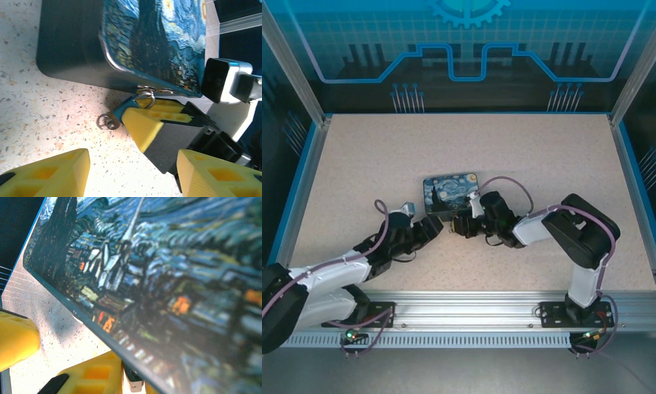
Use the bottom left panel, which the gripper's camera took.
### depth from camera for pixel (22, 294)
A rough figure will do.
Approximately 340 mm.

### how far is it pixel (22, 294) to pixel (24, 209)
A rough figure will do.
Approximately 313 mm.

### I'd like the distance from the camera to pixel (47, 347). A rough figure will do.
Approximately 210 mm.

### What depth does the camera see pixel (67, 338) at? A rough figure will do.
Approximately 183 mm.

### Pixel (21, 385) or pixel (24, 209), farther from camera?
Pixel (24, 209).

